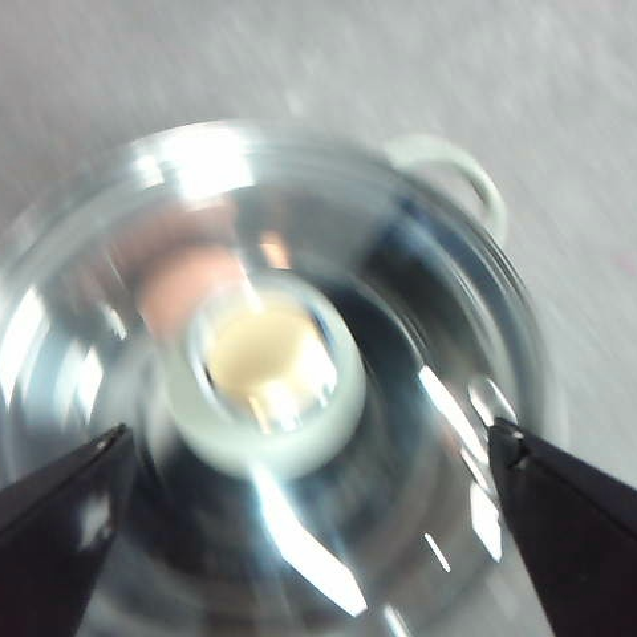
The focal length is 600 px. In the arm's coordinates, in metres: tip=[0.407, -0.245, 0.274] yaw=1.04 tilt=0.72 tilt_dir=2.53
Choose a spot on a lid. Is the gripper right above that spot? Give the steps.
Lid: pixel (254, 295)
Going straight down, the gripper lands at: (288, 519)
Error right in the picture ≈ -0.016 m
Error up in the picture ≈ 0.063 m
Picture right, in the arm's axes = (cos(yaw), sin(yaw)) = (cos(1.04), sin(1.04)) = (0.506, 0.862)
Picture up, in the arm's axes = (-sin(yaw), cos(yaw)) = (-0.862, 0.506)
Move = error right · picture right + error up · picture up = -0.016 · (0.506, 0.862) + 0.063 · (-0.862, 0.506) = (-0.062, 0.018) m
Target = tip + move = (0.407, -0.245) + (-0.062, 0.018) = (0.345, -0.227) m
Distance to move = √((-0.062)² + 0.018²) = 0.065 m
Lined up (within 0.02 m)? 0.065 ≥ 0.02, so no
